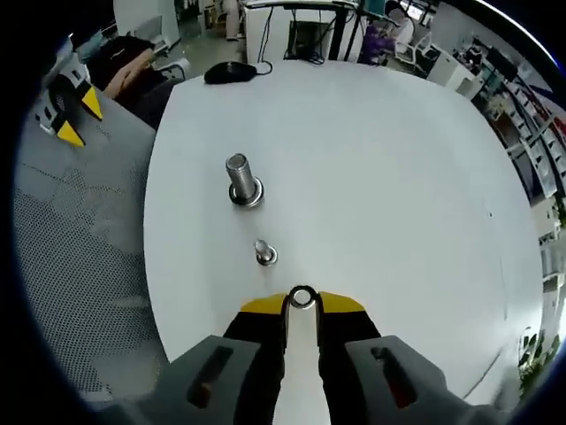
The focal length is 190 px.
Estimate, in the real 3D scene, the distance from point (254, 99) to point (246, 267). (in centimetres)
27.4 cm
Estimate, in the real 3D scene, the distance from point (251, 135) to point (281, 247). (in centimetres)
16.1 cm
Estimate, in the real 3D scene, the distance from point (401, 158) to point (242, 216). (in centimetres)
24.6 cm
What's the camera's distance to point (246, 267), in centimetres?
17.9 cm
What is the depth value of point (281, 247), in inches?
7.5 in
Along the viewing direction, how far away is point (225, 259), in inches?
7.1 in
